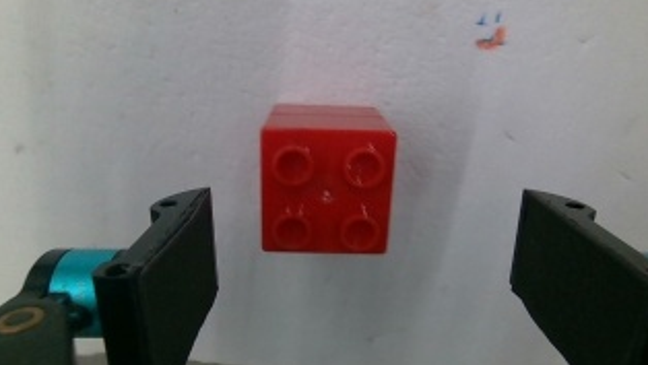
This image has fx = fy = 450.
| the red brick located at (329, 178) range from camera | 10.6 cm. |
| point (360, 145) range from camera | 10.4 cm. |
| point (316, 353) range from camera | 17.0 cm. |
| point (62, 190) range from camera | 15.1 cm. |
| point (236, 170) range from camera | 15.0 cm. |
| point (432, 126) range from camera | 14.7 cm. |
